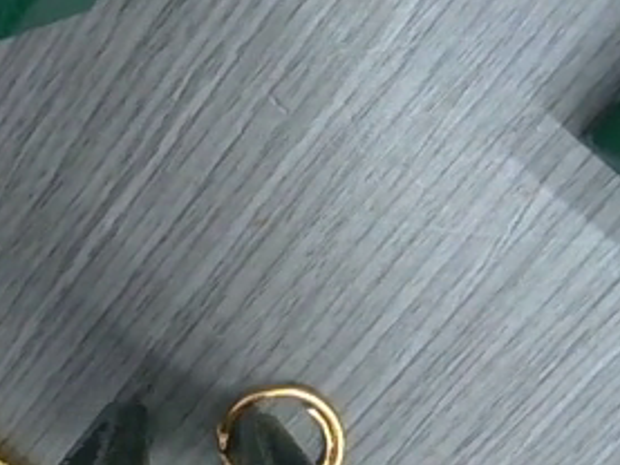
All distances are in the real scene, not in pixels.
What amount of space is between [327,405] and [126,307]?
0.125ft

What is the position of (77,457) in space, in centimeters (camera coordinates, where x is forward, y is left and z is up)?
(10.9, 3.0, -2.9)

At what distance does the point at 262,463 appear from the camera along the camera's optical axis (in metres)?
0.11

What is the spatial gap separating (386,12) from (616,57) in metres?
0.04

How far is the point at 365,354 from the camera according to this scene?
0.485 ft

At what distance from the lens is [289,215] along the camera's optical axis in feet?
0.46

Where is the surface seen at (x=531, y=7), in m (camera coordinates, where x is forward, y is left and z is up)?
(0.135, -0.032, 0.032)

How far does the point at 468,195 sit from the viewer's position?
5.59 inches

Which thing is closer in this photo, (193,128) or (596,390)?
(193,128)

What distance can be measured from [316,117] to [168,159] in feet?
0.08

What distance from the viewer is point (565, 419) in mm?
155

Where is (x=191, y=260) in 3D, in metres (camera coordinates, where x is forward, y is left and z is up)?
(0.140, 0.019, -0.005)

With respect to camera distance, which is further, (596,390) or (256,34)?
(596,390)

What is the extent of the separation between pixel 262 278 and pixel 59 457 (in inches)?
1.89

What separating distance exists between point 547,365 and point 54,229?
8.5 centimetres

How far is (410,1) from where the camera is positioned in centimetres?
13.3

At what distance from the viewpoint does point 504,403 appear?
0.15 metres

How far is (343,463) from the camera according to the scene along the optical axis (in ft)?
0.50

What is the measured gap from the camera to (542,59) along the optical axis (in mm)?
137

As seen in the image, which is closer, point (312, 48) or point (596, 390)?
point (312, 48)
